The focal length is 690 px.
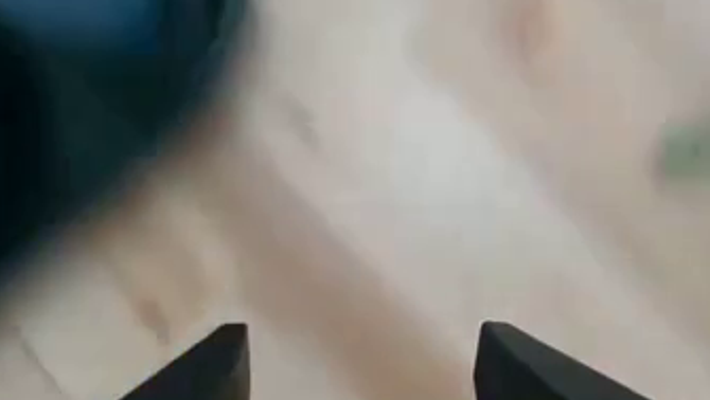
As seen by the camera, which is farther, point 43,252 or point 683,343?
point 43,252

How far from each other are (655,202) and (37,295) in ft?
0.846

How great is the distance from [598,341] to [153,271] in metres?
0.181

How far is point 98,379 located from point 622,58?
0.252 m

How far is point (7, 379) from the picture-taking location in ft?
0.930

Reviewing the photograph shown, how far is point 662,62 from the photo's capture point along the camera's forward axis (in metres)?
0.282

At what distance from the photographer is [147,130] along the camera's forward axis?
0.974ft

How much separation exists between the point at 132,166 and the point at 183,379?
0.231 m

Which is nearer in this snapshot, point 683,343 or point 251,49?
point 683,343

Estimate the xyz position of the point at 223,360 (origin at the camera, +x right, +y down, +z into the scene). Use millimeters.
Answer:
(-17, 21, 87)

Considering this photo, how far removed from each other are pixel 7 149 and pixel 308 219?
5.53 inches

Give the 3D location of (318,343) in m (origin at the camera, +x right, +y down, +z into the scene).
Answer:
(-0.015, 0.058, 0.275)

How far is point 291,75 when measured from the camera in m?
0.297

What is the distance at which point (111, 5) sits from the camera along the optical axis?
0.248 m

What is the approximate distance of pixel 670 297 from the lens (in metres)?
0.266

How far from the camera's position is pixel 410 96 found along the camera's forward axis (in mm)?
290

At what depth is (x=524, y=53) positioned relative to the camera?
28.9 cm

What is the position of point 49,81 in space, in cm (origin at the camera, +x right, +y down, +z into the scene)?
(-13.9, -5.4, 30.5)

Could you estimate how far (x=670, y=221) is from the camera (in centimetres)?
27.1

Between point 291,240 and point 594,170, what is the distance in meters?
0.123
